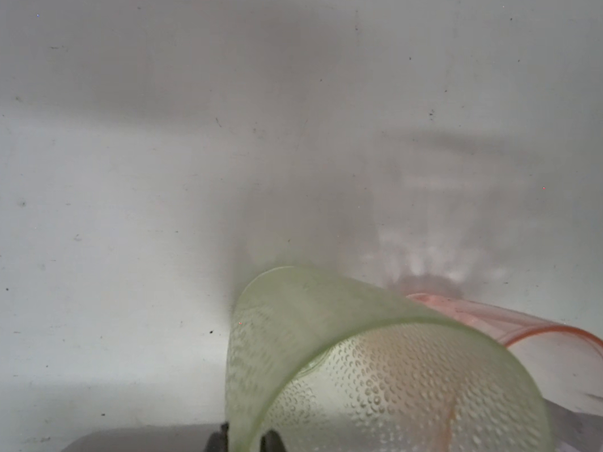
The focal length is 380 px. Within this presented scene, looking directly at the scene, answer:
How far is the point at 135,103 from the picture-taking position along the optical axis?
168 millimetres

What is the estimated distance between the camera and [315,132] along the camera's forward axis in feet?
0.633

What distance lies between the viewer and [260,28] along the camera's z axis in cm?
18.1

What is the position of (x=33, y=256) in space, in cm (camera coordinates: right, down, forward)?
(-12.4, 1.3, 16.1)

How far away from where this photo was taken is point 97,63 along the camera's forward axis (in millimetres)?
162

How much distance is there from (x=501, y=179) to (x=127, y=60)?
198 mm

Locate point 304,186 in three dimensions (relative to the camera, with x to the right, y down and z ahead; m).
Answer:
(0.000, -0.018, 0.194)

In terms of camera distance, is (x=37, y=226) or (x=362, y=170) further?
(x=362, y=170)

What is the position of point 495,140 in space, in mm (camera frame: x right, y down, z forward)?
(99, -42, 220)

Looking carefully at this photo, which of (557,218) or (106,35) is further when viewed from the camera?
(557,218)

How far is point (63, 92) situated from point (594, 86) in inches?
10.69

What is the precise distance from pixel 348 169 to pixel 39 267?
0.510 ft

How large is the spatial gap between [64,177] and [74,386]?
9.5 cm

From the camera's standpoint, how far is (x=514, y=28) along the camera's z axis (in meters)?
0.217

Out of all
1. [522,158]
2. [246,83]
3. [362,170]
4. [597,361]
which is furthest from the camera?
[522,158]

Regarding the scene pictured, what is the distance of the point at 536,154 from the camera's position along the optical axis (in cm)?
22.7

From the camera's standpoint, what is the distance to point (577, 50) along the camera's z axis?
0.228 m

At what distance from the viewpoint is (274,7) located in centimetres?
18.2

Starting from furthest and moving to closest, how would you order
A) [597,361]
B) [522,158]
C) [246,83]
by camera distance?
[522,158], [246,83], [597,361]

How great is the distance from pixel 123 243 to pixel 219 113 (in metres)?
0.074

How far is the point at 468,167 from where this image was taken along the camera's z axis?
218 mm

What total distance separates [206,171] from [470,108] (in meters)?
0.139
